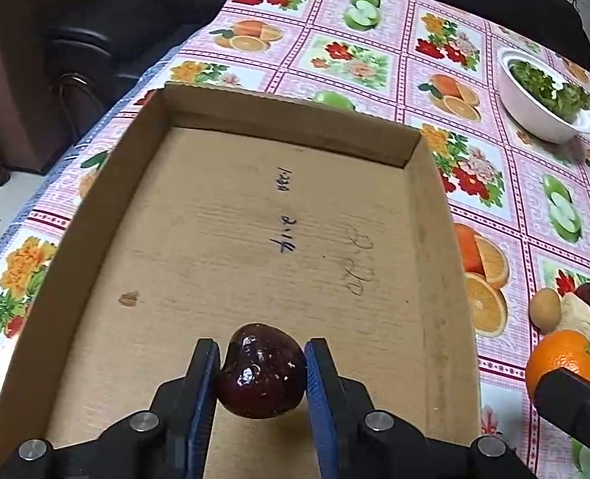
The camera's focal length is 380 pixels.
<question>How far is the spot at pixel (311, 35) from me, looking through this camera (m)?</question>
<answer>About 0.413 m from the camera.</answer>
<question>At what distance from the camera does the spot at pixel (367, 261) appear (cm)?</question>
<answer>Estimated at 22.9 cm.</answer>
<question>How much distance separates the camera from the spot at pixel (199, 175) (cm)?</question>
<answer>It's about 25.0 cm away.</answer>
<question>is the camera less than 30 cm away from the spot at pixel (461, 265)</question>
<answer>yes</answer>
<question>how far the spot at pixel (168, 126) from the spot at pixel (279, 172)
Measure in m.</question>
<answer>~0.097 m</answer>
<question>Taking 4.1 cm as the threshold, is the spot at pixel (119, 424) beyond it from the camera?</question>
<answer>yes</answer>
